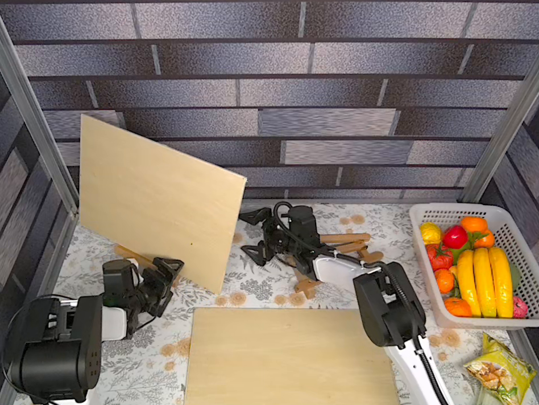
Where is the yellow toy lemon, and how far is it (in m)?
(431, 234), 1.065 m
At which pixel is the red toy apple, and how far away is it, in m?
(455, 237), 1.015 m
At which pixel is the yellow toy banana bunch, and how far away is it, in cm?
(484, 275), 95.4 cm
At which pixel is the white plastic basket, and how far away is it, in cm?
(479, 273), 96.3 cm
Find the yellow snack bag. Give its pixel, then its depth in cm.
(498, 368), 85.6 cm
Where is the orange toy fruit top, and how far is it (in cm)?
(474, 224), 105.0 cm
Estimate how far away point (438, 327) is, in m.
0.977
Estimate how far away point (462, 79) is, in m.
0.985
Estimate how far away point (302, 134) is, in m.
1.108
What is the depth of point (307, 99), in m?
1.031
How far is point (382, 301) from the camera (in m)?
0.708
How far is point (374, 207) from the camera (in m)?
1.227
